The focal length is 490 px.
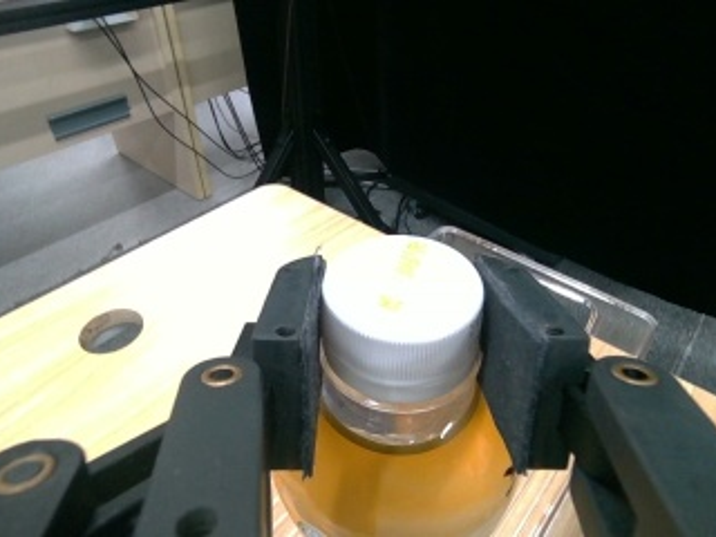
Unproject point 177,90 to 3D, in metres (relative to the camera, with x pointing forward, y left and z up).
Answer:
(1.449, 0.544, 0.537)

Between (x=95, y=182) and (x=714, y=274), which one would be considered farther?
(x=95, y=182)

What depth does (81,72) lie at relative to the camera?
4.047ft

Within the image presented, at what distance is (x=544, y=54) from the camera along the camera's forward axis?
1104mm

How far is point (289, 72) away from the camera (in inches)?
51.14

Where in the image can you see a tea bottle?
(399, 446)

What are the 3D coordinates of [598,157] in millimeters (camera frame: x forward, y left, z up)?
(1147, -564, 260)

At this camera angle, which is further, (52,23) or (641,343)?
(52,23)

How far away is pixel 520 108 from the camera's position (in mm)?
1207

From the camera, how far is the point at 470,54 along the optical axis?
1216 mm

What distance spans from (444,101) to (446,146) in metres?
0.13

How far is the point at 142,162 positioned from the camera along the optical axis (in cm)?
185.8

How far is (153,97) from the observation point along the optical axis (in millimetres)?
1404

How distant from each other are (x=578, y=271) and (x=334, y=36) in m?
0.95

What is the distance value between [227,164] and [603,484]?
1.77 m

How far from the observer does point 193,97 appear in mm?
1508

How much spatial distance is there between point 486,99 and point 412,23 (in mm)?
282

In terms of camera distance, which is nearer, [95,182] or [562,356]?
[562,356]
